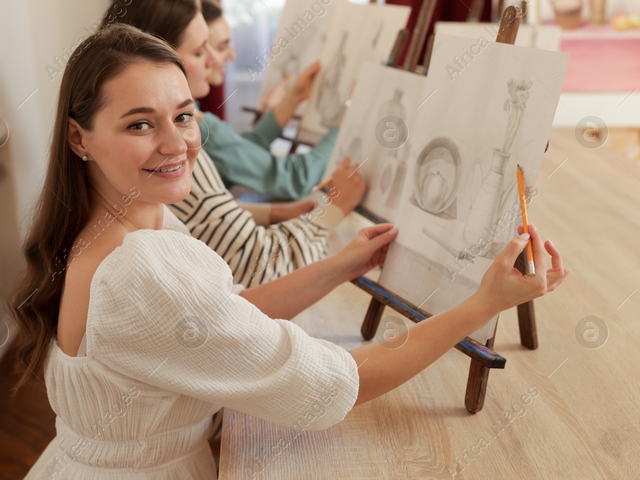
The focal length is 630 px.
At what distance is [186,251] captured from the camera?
814 mm

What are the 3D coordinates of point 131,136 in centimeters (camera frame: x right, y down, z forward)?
(-27, -15, 89)

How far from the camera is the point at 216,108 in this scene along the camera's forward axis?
3.38m

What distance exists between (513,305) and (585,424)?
22 cm

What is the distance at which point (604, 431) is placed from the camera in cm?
93

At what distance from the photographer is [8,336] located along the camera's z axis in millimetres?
2186

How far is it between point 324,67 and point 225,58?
0.35m

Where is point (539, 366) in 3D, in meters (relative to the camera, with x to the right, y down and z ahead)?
(0.37, 0.21, 1.09)

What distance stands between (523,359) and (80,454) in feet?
2.42

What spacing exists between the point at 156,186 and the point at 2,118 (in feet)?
4.62

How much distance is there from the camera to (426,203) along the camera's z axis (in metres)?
1.12

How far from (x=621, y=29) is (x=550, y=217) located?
154 cm

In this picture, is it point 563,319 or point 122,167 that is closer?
point 122,167

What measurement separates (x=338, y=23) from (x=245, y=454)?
5.54ft

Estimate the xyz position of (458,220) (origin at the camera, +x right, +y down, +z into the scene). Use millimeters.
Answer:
(228, -33, 1055)

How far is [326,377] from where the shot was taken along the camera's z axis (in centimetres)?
80

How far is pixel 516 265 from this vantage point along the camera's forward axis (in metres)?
0.94

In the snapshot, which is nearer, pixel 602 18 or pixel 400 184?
pixel 400 184

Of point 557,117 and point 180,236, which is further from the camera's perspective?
point 557,117

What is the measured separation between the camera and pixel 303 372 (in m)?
0.78

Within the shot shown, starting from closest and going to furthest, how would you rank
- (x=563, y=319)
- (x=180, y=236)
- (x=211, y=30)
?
(x=180, y=236) → (x=563, y=319) → (x=211, y=30)

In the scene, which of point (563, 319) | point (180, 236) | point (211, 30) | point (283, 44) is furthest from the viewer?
point (283, 44)

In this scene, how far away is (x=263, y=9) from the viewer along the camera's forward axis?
10.9 ft
